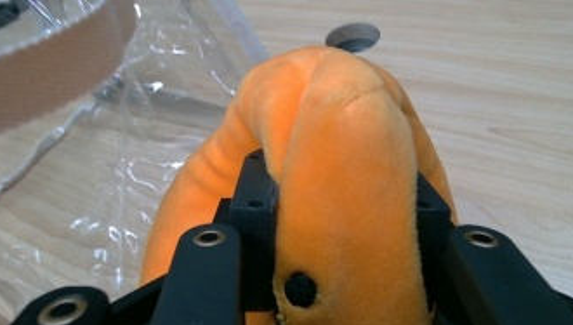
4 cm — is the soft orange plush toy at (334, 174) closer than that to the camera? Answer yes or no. No
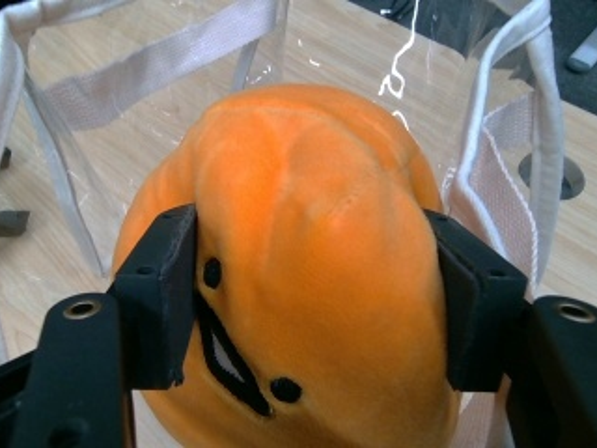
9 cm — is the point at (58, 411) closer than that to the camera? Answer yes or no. Yes
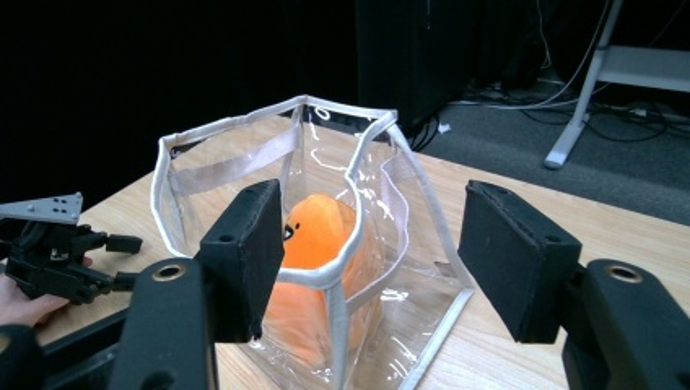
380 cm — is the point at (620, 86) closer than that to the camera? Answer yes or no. Yes
